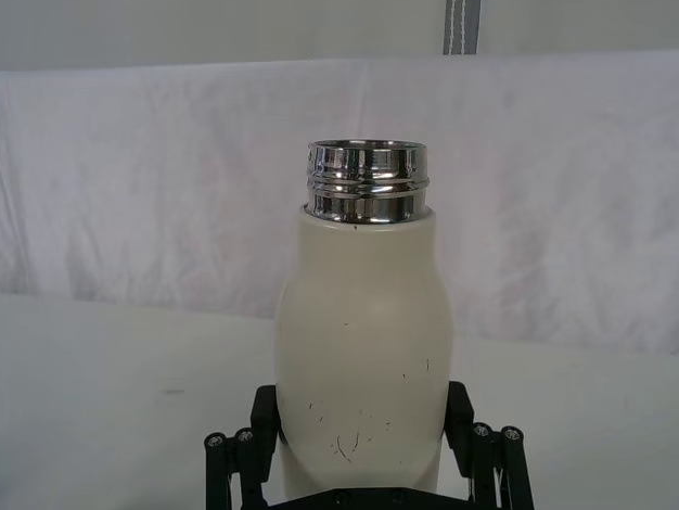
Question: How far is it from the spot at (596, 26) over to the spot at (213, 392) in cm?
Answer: 72.3cm

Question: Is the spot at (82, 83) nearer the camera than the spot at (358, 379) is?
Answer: no

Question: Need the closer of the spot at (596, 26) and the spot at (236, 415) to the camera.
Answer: the spot at (236, 415)

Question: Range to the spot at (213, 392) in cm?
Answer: 39.4cm

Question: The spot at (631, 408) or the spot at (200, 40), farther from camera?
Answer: the spot at (200, 40)

